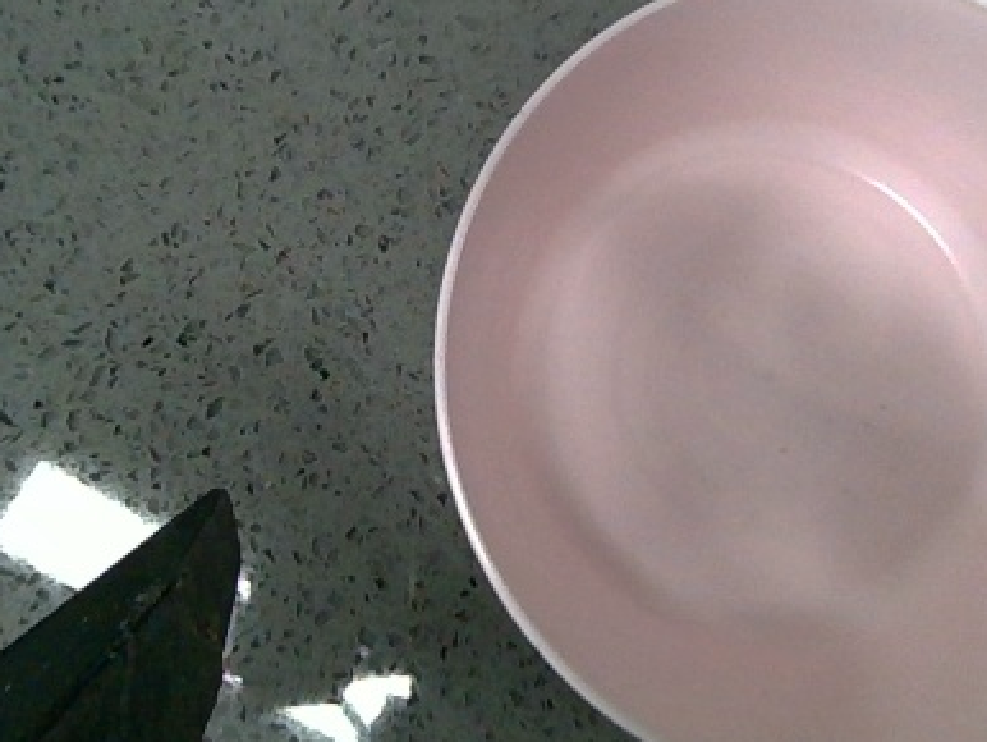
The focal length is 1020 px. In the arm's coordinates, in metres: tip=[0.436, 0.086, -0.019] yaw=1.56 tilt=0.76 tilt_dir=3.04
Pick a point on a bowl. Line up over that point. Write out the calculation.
Bowl: pixel (837, 277)
Spot straight below the gripper: (558, 520)
Offset right in the image ~ 0.053 m
Offset up in the image ~ 0.046 m
Image right, in the arm's axes = (cos(yaw), sin(yaw)) = (cos(1.56), sin(1.56)) = (0.011, 1.000)
Image up, in the arm's axes = (-sin(yaw), cos(yaw)) = (-1.000, 0.011)
Move = offset right * image right + offset up * image up = 0.053 * (0.011, 1.000) + 0.046 * (-1.000, 0.011) = (-0.045, 0.054) m
Goal = tip + move = (0.436, 0.086) + (-0.045, 0.054) = (0.391, 0.140) m
Distance to move = sqrt((-0.045)**2 + 0.054**2) = 0.070 m
Already lined up (within 0.02 m)? 0.070 >= 0.02, so no
